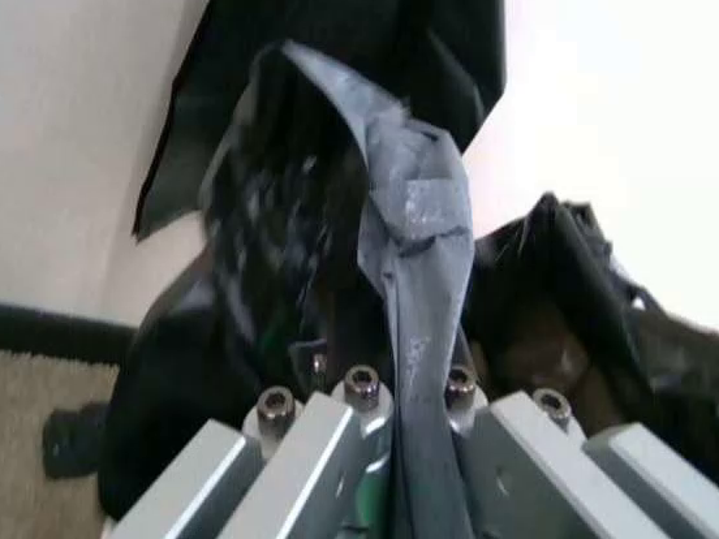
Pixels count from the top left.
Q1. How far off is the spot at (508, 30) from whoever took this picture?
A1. 0.480m

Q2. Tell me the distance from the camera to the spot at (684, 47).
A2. 0.613m

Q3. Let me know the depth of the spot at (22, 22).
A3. 0.302m

